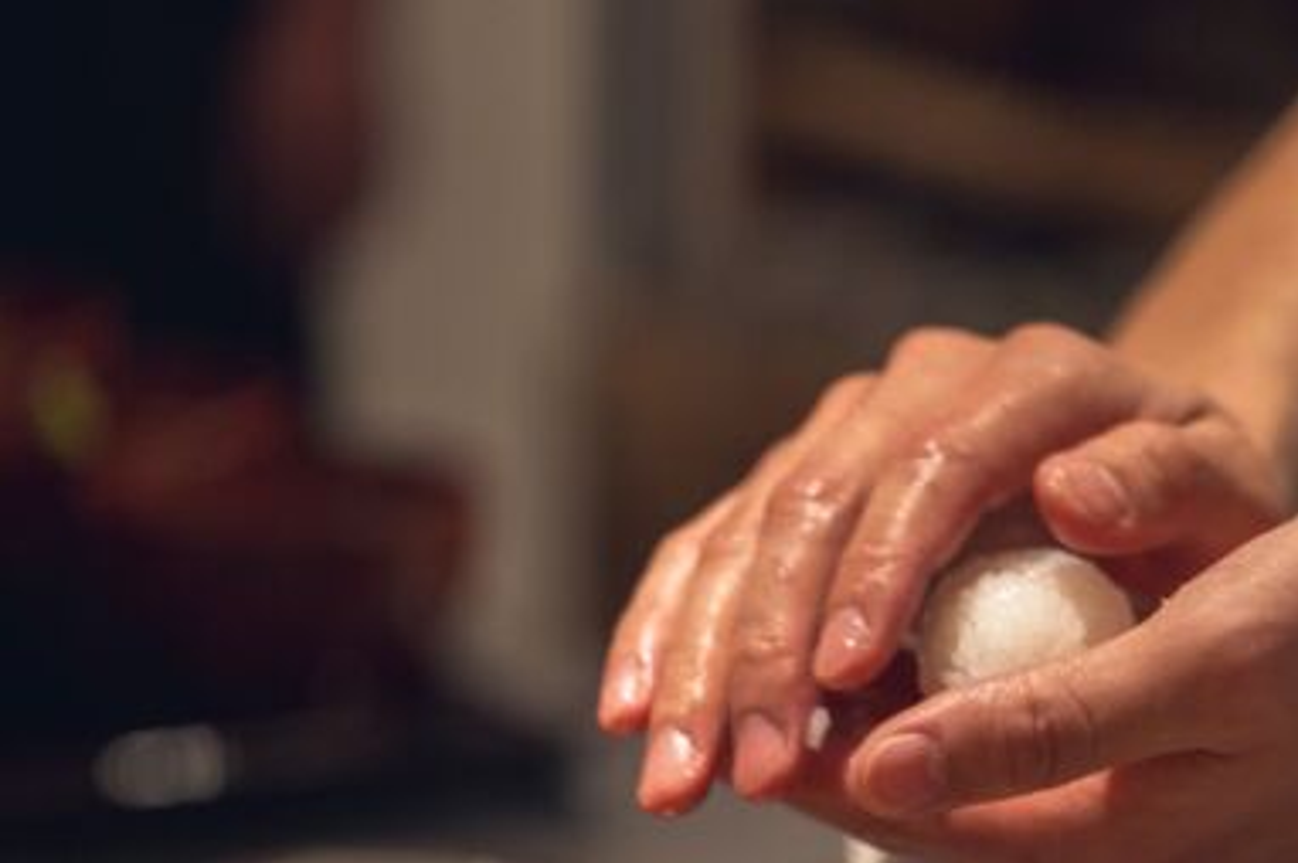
Taking depth into account, what's the distance between the spot at pixel (18, 378) and the white rice ball located at (1014, 616)? Round it.
It's about 0.91 m.
Give the depth of the white rice ball located at (1014, 616) relative to the camera. Round it.
Approximately 1.04 m.
Need the closer of the spot at pixel (793, 643) and the spot at pixel (18, 378) to the camera.
The spot at pixel (793, 643) is closer.
How far is the spot at pixel (1245, 599) from me, looking through this camera? Round it.
0.95 m, roughly.
Length of the straight line joining the spot at pixel (1150, 793) and the spot at pixel (1245, 599)? Round it.
0.05 m
please estimate depth for the spot at pixel (1150, 793)
Round it.
It's roughly 0.98 m from the lens.
